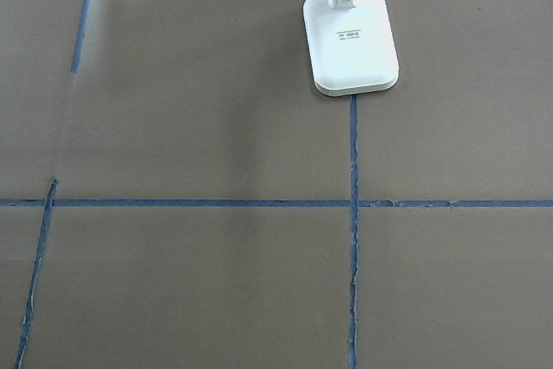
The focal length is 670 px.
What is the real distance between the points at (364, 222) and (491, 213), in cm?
17.0
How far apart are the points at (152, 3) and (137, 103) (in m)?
0.184
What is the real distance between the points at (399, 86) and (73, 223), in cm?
48.7
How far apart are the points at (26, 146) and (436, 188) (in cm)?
56.9
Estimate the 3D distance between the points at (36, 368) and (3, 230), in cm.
20.4
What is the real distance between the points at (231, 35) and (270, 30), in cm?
5.8
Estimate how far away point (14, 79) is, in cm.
97.2
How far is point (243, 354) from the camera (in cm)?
82.8
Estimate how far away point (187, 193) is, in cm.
90.2
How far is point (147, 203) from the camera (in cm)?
89.5
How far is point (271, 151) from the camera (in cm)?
93.1
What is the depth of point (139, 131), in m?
0.935
